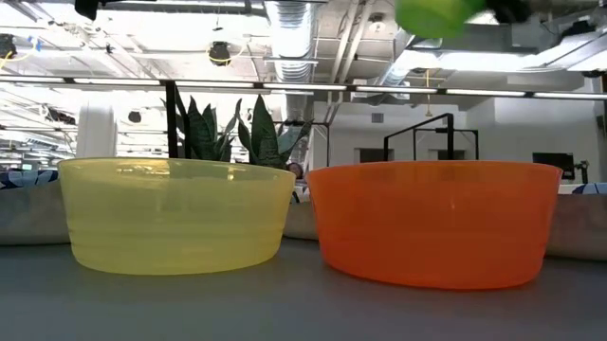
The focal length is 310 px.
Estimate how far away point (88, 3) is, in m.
0.455
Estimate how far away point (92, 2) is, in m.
0.455
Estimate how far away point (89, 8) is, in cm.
46.1
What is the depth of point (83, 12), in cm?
46.2
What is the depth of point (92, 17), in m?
0.471
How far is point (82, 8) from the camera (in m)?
0.458
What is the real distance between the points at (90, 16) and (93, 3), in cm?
2.2
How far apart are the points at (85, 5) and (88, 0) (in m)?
0.009
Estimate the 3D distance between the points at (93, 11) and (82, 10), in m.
0.014
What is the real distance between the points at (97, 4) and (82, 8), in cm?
2.1
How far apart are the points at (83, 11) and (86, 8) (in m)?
0.008
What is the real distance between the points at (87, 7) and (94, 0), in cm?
1.5
